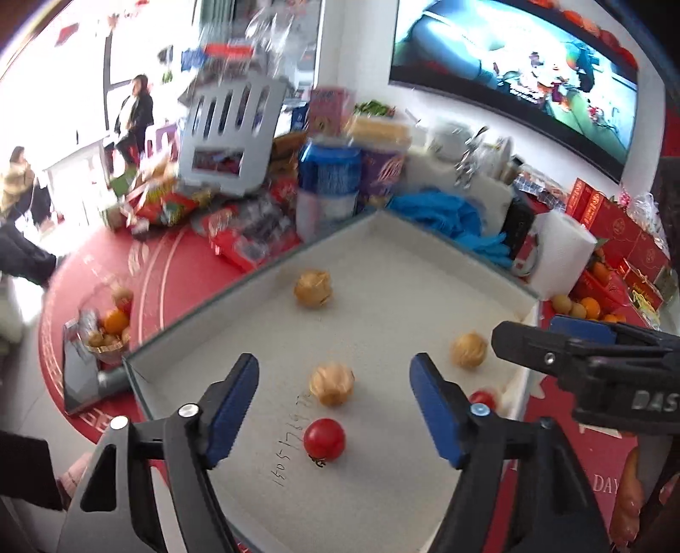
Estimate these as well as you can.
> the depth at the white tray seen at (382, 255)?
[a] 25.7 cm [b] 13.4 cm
a
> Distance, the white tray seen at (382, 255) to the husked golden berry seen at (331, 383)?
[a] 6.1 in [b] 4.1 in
a
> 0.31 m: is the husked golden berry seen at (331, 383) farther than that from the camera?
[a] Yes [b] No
b
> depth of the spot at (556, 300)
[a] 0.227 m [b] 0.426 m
a
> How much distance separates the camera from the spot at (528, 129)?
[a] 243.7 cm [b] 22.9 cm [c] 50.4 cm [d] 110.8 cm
d
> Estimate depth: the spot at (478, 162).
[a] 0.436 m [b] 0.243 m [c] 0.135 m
b
